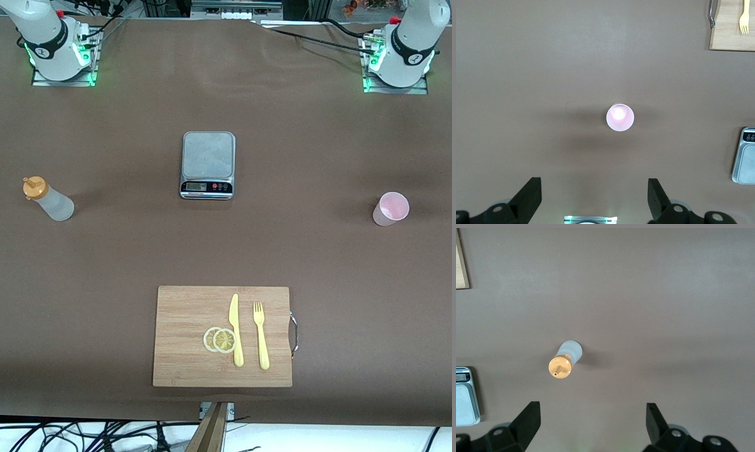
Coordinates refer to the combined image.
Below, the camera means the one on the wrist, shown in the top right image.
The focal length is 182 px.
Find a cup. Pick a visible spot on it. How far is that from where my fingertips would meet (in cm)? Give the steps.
Where the fingertips would meet: at (595, 182), depth ≈ 16.4 cm
Cup: at (620, 116), depth ≈ 55.9 cm
Forward = object depth - fingertip depth = 55.9 - 16.4 = 39.5 cm
Right of the fingertips ≈ 5.1 cm
Down from the fingertips ≈ -5.3 cm
Total distance = sqrt(forward^2 + right^2 + down^2) = sqrt(39.5^2 + 5.1^2 + (-5.3)^2) = 40.2 cm
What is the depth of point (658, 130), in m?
0.592
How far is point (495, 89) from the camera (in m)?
0.548
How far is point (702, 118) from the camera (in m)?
0.585
